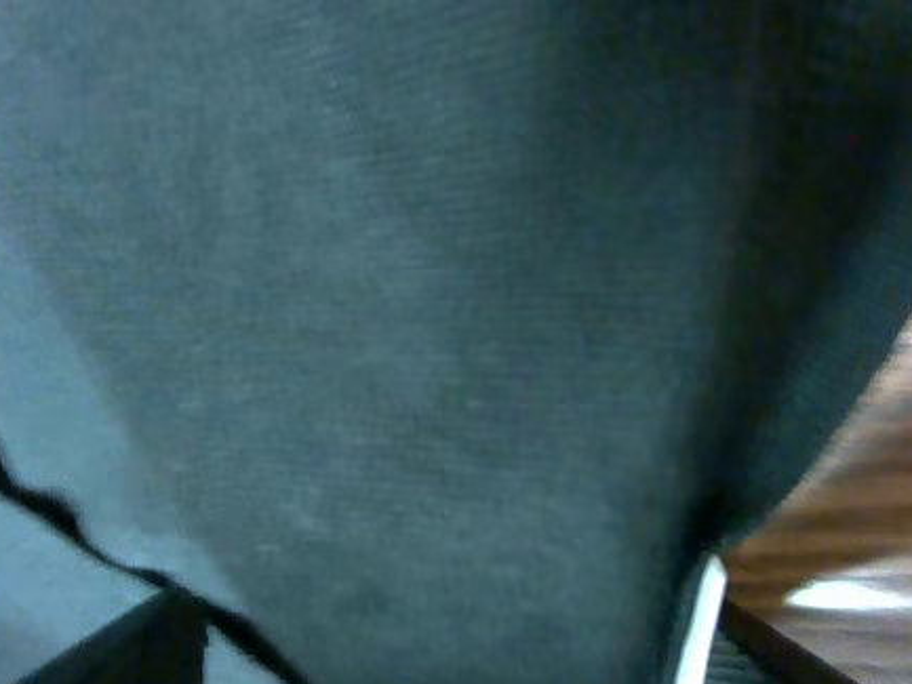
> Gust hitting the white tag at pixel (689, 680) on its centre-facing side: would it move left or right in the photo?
right
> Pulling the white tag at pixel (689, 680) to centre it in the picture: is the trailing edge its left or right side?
right
